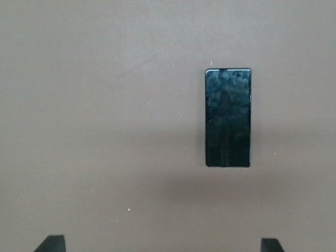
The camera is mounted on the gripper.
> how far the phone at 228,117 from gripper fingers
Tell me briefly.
Something like 37.3 cm.
